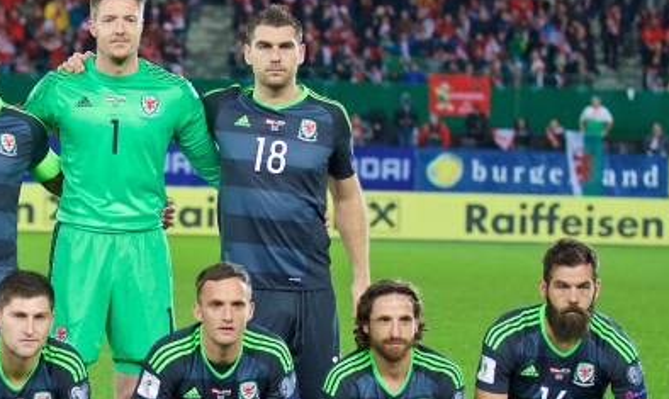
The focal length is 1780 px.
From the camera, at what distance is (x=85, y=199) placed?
24.9ft

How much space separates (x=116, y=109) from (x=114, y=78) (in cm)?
14

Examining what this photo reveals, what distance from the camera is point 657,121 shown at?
1323 inches

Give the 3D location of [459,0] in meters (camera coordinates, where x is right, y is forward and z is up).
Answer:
(2.56, 37.40, 4.11)

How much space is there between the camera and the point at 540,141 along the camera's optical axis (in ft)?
107

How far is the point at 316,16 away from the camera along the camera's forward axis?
3643 cm

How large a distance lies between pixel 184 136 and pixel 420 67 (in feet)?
88.8

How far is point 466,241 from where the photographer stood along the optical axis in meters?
30.2

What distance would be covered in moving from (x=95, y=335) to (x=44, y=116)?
990 mm

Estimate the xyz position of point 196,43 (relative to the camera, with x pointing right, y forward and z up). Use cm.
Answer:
(-286, 3678, 324)

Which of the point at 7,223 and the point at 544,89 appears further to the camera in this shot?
the point at 544,89

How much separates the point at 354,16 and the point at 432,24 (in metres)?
1.60

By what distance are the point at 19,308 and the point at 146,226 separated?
4.35 feet

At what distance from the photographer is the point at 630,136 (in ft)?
109

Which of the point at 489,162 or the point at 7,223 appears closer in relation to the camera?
the point at 7,223

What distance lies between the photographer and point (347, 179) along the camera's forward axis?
7.91 meters

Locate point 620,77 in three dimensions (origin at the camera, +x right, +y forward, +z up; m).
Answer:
(5.81, 37.21, 2.49)

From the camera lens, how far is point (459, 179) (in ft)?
104

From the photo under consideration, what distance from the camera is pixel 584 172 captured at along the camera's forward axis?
105ft

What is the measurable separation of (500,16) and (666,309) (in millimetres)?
19129
